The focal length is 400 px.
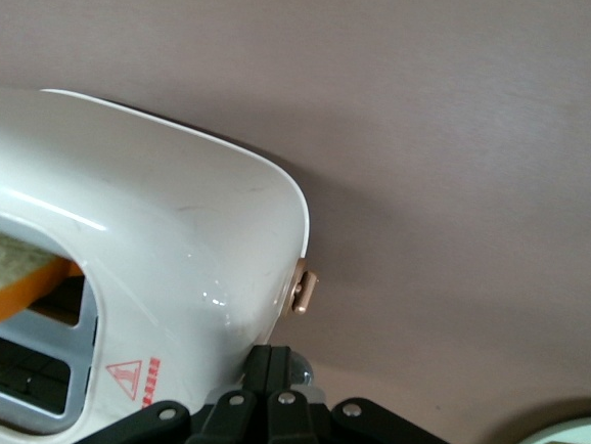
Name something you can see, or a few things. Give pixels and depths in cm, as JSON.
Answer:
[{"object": "pale green plate", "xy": [574, 439], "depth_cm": 29.3}, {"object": "grey round toaster button", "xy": [302, 368], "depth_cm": 14.0}]

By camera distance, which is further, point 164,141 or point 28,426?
point 164,141

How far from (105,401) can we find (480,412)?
0.906 ft

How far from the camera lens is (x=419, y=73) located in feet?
0.834

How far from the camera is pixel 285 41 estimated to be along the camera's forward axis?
0.262m

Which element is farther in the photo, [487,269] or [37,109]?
[487,269]

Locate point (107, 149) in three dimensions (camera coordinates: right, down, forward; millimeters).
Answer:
(-88, -34, 185)

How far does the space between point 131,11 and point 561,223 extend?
0.328 metres

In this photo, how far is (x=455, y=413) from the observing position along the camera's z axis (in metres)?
0.309

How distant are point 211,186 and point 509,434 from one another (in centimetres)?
30.5

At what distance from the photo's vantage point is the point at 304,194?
28.5 centimetres

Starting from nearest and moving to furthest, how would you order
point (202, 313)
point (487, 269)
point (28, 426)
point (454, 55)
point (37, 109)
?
point (202, 313)
point (28, 426)
point (37, 109)
point (454, 55)
point (487, 269)

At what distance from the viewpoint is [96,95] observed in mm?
290

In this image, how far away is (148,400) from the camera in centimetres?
16.0

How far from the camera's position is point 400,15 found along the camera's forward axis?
248 mm

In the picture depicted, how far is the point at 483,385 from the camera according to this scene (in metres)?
0.300

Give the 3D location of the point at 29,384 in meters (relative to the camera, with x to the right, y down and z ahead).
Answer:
(-0.130, 0.079, 0.191)

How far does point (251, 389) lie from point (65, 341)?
116mm
